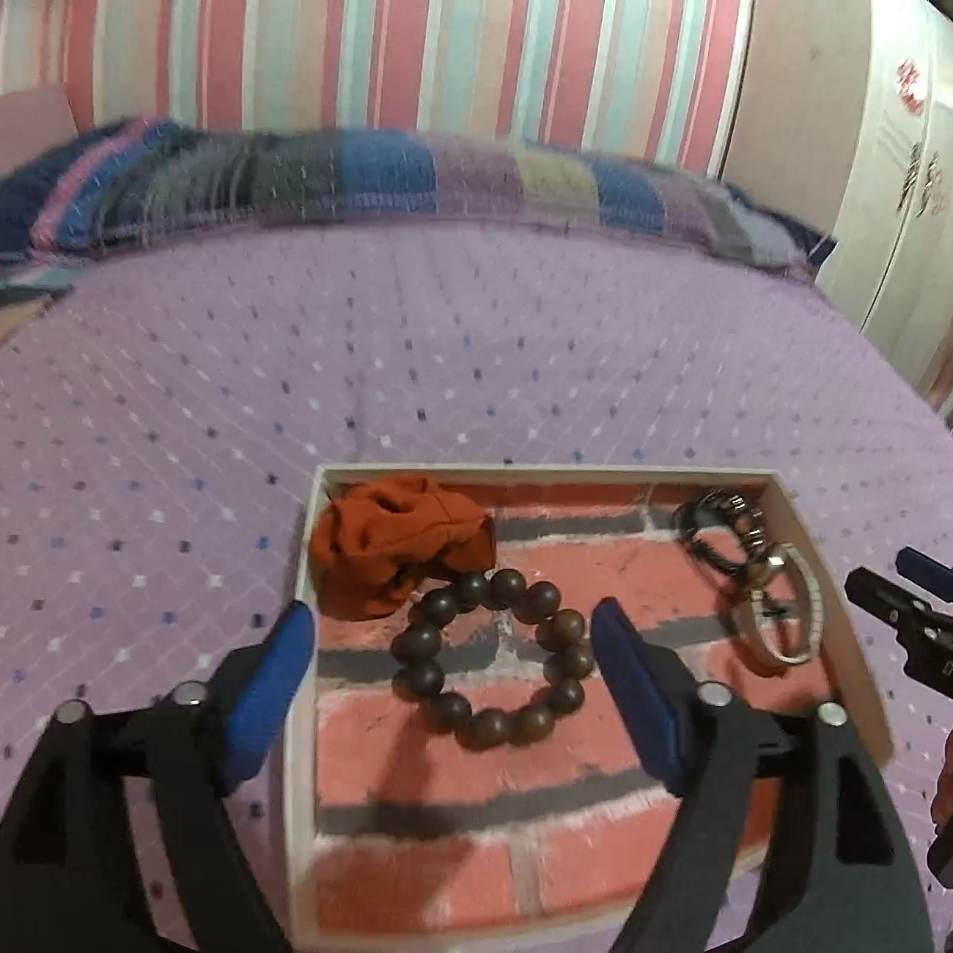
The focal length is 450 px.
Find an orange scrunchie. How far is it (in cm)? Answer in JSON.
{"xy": [402, 531], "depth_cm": 19.1}
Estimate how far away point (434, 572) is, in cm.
23.5
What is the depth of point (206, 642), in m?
0.206
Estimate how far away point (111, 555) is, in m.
0.229
